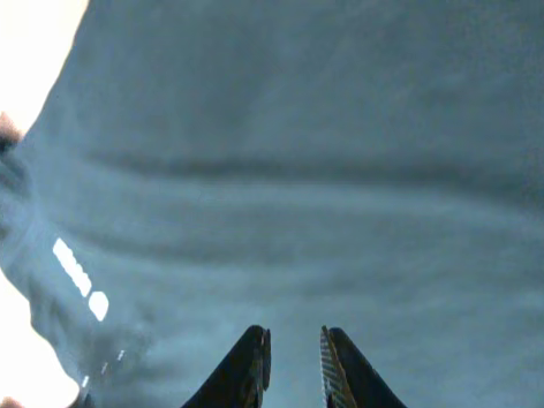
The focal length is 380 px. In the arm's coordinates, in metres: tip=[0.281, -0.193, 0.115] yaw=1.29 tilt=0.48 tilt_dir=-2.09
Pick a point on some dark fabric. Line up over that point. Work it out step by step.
Dark fabric: pixel (371, 167)
Where the gripper would land: (401, 206)
Error right in the image ≈ -0.018 m
Error up in the image ≈ 0.019 m
Image right, in the arm's axes = (cos(yaw), sin(yaw)) = (cos(1.29), sin(1.29)) = (0.277, 0.961)
Image up, in the arm's axes = (-sin(yaw), cos(yaw)) = (-0.961, 0.277)
Move = error right * image right + error up * image up = -0.018 * (0.277, 0.961) + 0.019 * (-0.961, 0.277) = (-0.023, -0.012) m
Target = tip + move = (0.281, -0.193) + (-0.023, -0.012) = (0.258, -0.205) m
Length of the move = sqrt((-0.023)^2 + (-0.012)^2) = 0.026 m
Lined up to begin with (within 0.02 m)? 0.026 >= 0.02, so no
